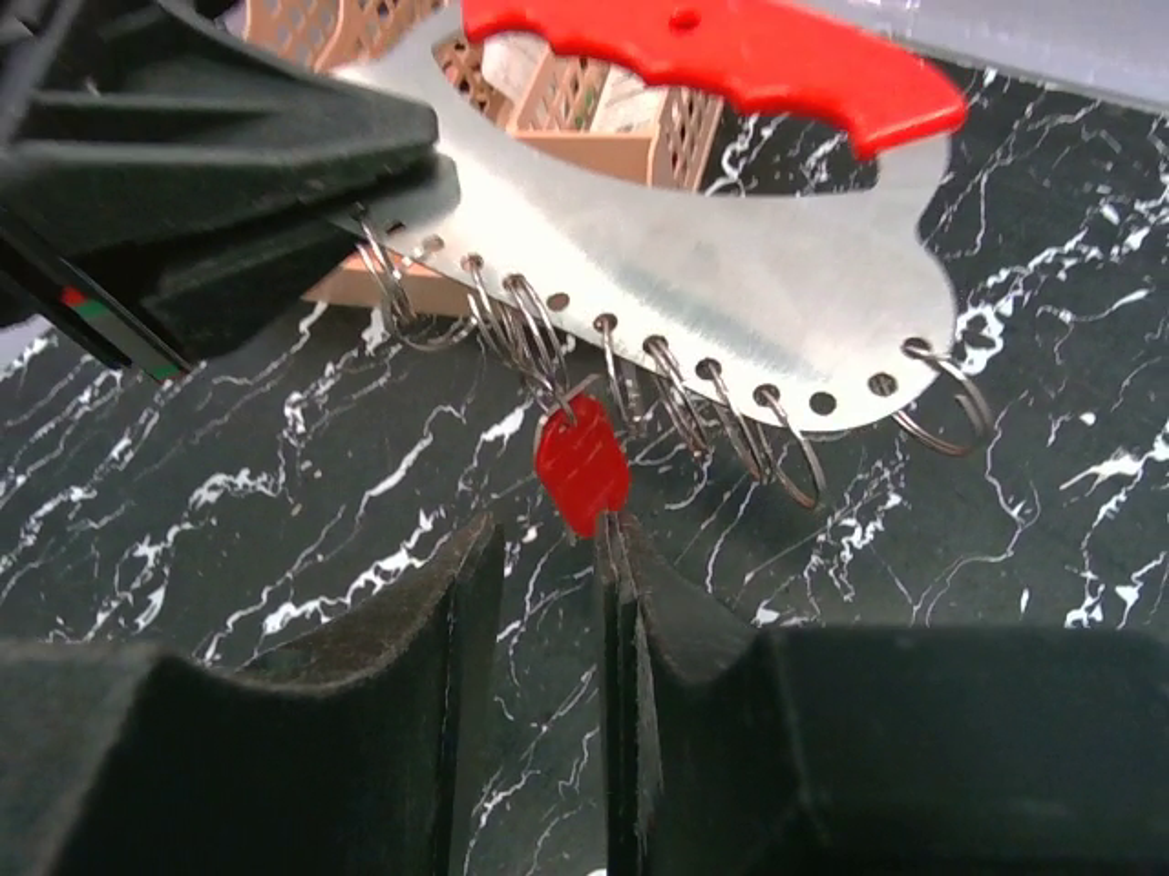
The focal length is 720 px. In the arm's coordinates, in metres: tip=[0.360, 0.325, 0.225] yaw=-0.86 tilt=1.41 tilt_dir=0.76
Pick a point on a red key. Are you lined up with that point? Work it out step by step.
Red key: at (585, 468)
Going straight down, the gripper lands at: (682, 699)
Error right in the image ≈ 0.009 m, after correcting for the viewing angle (in raw pixels, the point is left of the landing spot)
Error up in the image ≈ 0.013 m
Image right, in the arm's axes = (cos(yaw), sin(yaw)) = (cos(-0.86), sin(-0.86)) = (0.652, -0.758)
Image up, in the arm's axes = (-sin(yaw), cos(yaw)) = (0.758, 0.652)
Move = error right × image right + error up × image up = 0.009 × (0.652, -0.758) + 0.013 × (0.758, 0.652) = (0.016, 0.002) m
Target = tip + move = (0.360, 0.325) + (0.016, 0.002) = (0.376, 0.327) m
Distance to move = √(0.016² + 0.002²) = 0.016 m
Lined up (within 0.02 m)? 0.016 < 0.02, so yes
